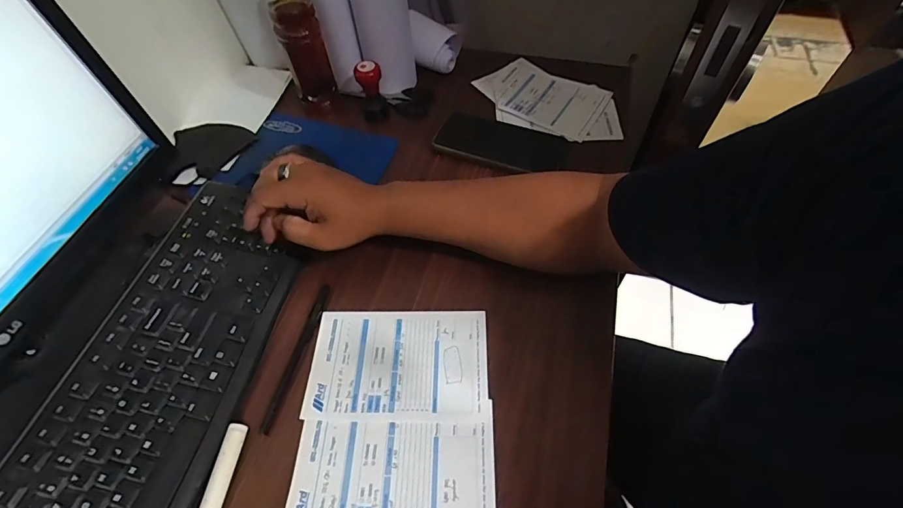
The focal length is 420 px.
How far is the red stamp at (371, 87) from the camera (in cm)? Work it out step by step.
Edges: (364, 60), (379, 121)
True size across the view ~ 8.5 cm
Size in pixels = sqrt((379 - 364)**2 + (121 - 60)**2) = 63 px
Depth = focal length * true size / size in pixels = 420 * 8.5 / 63 = 56.7 cm
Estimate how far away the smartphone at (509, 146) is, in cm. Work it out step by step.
Edges: (438, 130), (564, 162)
True size across the view ~ 16.8 cm
Size in pixels = sqrt((564 - 438)**2 + (162 - 130)**2) = 130 px
Depth = focal length * true size / size in pixels = 420 * 16.8 / 130 = 54.3 cm
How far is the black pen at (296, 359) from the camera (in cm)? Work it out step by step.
Edges: (329, 284), (263, 434)
True size across the view ~ 15.6 cm
Size in pixels = sqrt((329 - 263)**2 + (434 - 284)**2) = 164 px
Depth = focal length * true size / size in pixels = 420 * 15.6 / 164 = 40.0 cm
